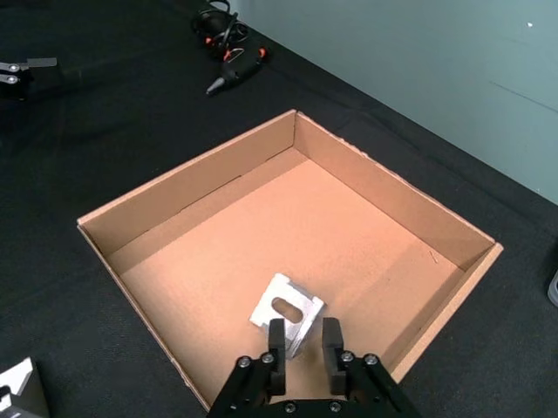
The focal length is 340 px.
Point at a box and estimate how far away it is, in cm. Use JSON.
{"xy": [285, 199], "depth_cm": 29.5}
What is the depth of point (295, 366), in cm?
20.9
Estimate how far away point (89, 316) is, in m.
0.22
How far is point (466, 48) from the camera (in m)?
0.55
